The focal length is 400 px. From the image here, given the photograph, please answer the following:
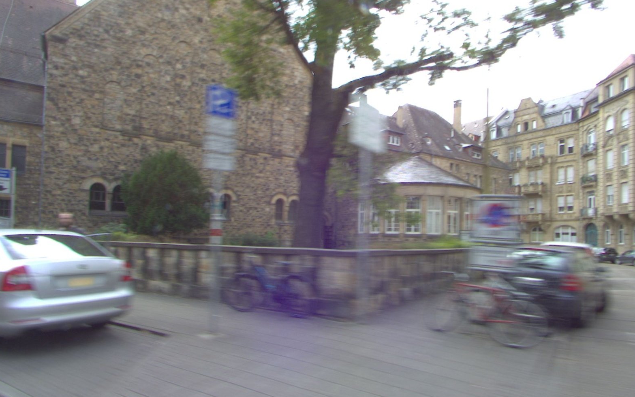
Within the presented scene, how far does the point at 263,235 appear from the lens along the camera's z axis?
2625 centimetres

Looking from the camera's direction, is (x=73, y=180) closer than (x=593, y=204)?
Yes

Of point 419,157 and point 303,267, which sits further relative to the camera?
point 419,157

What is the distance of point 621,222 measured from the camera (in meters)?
39.5

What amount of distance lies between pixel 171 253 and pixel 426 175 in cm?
2195

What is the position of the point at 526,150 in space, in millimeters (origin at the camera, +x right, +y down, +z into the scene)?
(29080, -6452, 54297)

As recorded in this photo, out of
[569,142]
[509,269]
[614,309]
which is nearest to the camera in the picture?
[509,269]

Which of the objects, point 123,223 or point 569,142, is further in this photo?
point 569,142

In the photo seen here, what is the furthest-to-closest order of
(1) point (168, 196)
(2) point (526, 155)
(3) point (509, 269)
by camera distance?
(2) point (526, 155) → (1) point (168, 196) → (3) point (509, 269)

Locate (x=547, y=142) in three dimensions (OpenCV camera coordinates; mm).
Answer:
(30642, -7123, 51846)

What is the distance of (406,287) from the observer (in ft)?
27.9

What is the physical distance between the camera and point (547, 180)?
50916 millimetres

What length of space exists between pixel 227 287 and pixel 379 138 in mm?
3564

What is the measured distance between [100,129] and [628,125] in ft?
157

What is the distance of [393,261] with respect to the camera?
796 cm

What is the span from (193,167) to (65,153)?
6.14 m

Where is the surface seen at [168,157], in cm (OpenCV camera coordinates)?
(-783, -204, 2164)

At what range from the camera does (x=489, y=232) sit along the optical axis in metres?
6.02

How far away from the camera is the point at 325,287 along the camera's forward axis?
21.5ft

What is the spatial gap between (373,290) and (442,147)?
113 ft

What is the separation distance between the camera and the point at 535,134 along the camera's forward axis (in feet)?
176

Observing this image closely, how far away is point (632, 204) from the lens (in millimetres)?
37511

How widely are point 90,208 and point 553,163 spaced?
171 feet
